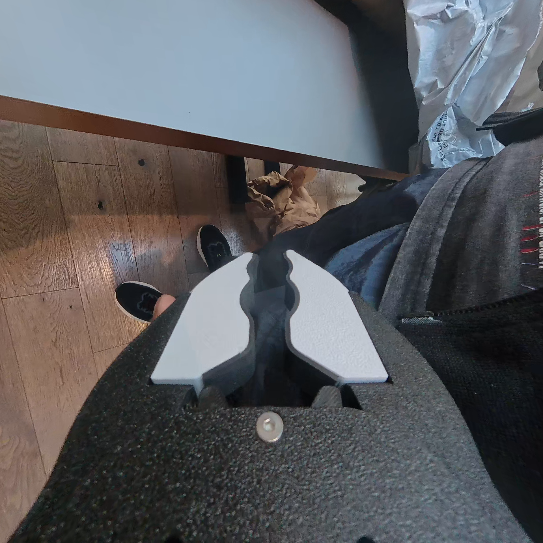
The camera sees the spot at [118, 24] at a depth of 17.2 centimetres.
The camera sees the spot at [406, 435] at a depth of 5.1 centimetres.
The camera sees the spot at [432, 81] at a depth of 27.4 centimetres.
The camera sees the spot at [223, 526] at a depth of 3.7 centimetres.
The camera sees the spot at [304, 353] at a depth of 7.0 centimetres.
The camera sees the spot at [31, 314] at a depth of 66.3 centimetres.
